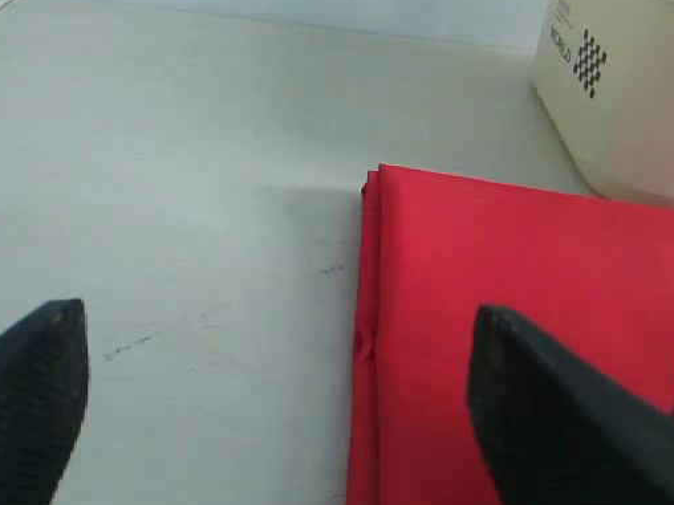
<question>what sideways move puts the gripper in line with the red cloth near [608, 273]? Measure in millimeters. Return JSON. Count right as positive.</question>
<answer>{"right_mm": 177}</answer>
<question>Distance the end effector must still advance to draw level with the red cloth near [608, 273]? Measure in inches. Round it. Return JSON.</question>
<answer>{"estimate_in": 8}</answer>
